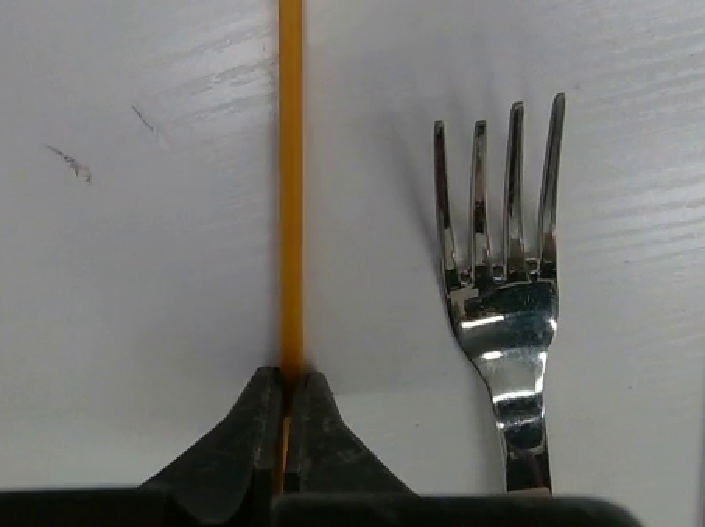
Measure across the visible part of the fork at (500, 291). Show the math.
True size: about 2.4 cm
Opposite edges: (443, 290), (557, 293)
Size in pixels = sqrt((557 - 443)^2 + (293 - 290)^2) = 114 px
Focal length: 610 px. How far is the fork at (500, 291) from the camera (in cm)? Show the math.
Distance = focal length * true size / size in pixels = 610 * 2.4 / 114 = 12.8 cm
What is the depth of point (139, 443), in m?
0.17
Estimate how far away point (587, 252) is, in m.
0.13
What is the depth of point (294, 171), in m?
0.12
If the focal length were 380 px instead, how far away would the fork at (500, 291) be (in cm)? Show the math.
Distance = focal length * true size / size in pixels = 380 * 2.4 / 114 = 8.0 cm
